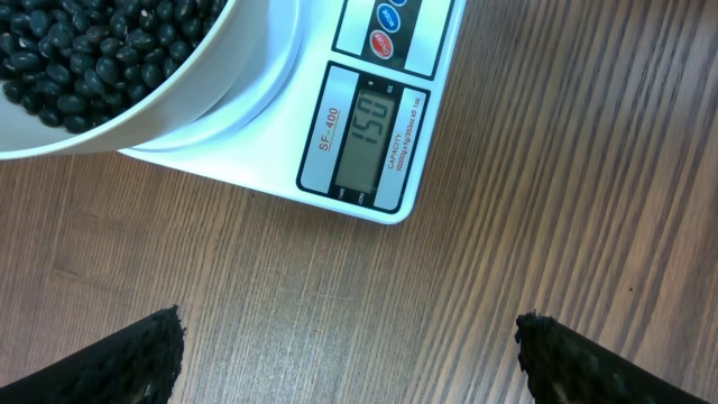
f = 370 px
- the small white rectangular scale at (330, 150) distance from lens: 7.4 in.
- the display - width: 0.8 in.
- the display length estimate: 2.0 in.
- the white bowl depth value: 4.6 in.
